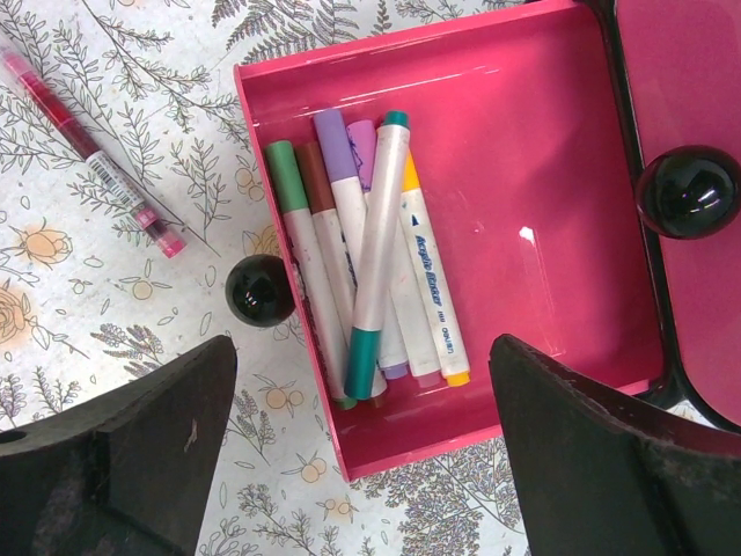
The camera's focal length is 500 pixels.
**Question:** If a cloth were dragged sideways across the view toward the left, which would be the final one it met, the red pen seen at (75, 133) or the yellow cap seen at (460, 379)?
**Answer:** the red pen

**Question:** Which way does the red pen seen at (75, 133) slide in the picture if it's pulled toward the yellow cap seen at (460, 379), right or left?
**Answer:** right

